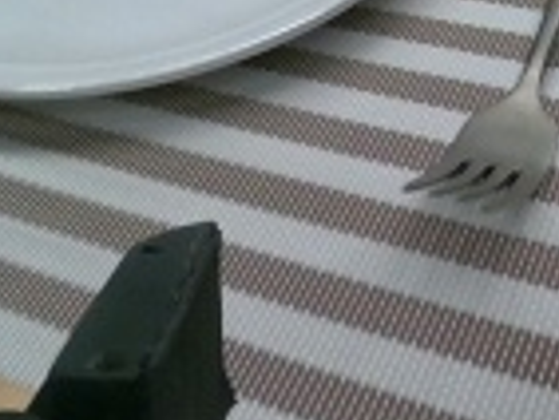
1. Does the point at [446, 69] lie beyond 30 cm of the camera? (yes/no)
No.
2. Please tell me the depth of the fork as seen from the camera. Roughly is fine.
21 cm.
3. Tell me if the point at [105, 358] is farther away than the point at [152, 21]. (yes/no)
No.
